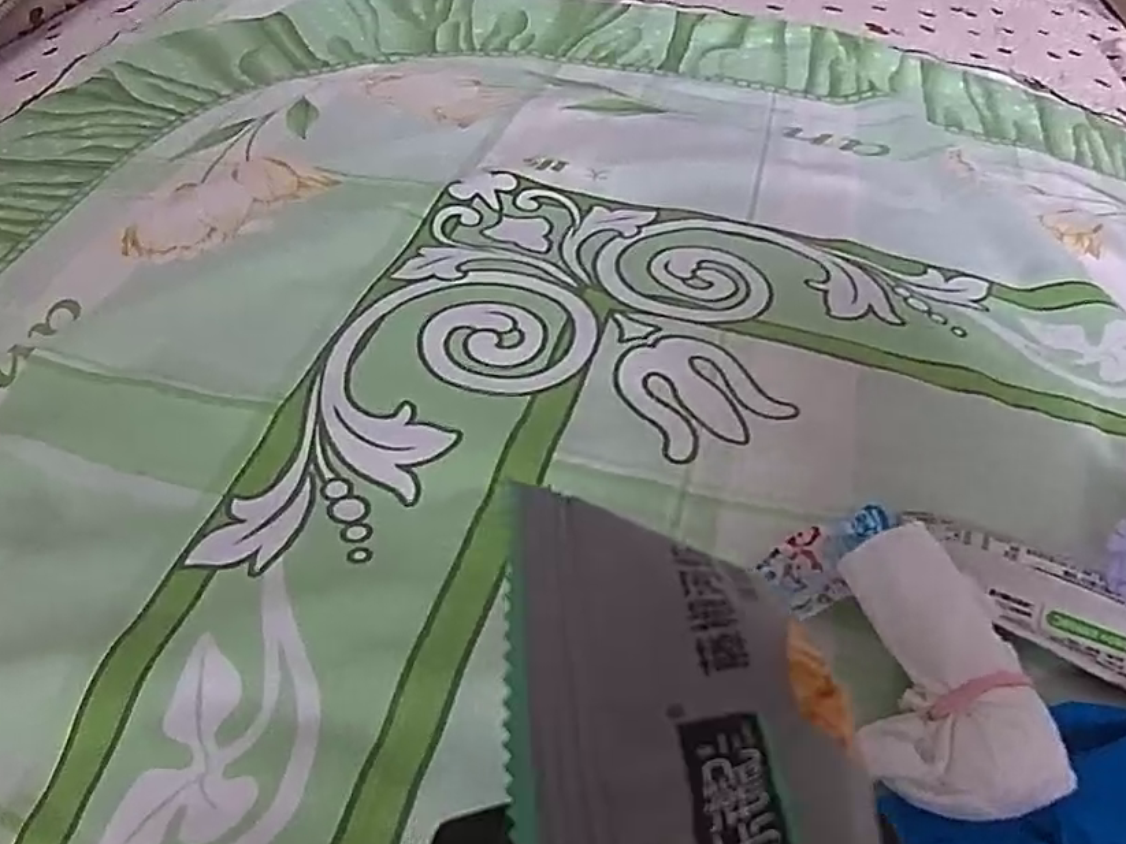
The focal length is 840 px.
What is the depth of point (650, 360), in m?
0.310
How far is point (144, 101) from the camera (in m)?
0.426
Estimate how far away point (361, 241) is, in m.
0.343
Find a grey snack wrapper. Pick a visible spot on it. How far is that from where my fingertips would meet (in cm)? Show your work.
Where the fingertips would meet: at (656, 760), depth ≈ 13.1 cm
Grey snack wrapper: at (714, 821), depth ≈ 7.7 cm
Forward = object depth - fingertip depth = 7.7 - 13.1 = -5.4 cm
Right of the fingertips ≈ 0.6 cm
Down from the fingertips ≈ -0.8 cm
Straight-line distance = √(forward² + right² + down²) = √((-5.4)² + 0.6² + (-0.8)²) = 5.5 cm
